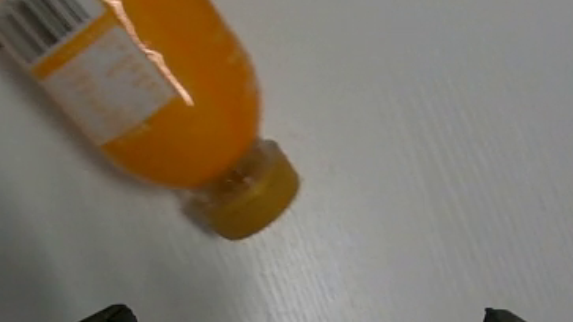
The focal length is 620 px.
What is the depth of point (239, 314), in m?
0.265
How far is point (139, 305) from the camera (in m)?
0.252
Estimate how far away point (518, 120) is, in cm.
30.4
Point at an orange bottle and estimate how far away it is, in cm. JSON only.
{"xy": [97, 8], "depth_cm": 18.2}
